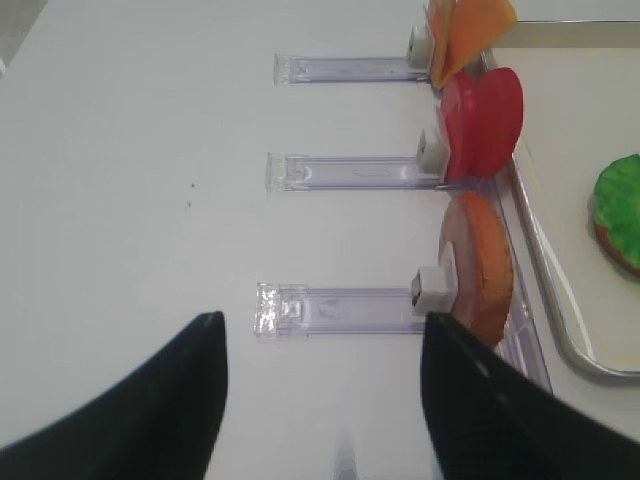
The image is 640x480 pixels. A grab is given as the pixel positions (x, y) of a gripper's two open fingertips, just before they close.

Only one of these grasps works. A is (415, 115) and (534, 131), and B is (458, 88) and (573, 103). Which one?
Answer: A

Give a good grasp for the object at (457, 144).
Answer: [[420, 110], [532, 137]]

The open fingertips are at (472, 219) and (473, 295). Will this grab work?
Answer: No

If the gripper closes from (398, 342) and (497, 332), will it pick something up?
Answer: No

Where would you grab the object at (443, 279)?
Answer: [[420, 233], [539, 290]]

